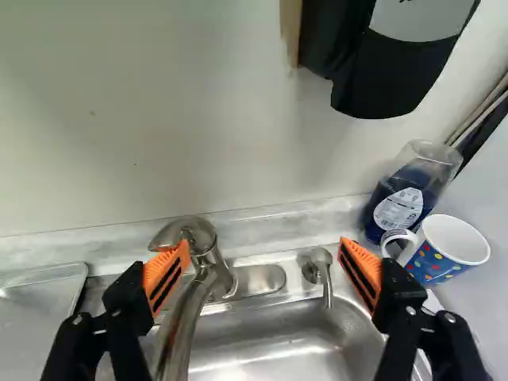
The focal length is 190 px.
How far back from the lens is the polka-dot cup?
approx. 27.1 centimeters
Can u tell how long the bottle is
approx. 20.8 centimeters
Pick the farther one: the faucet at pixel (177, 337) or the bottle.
the bottle
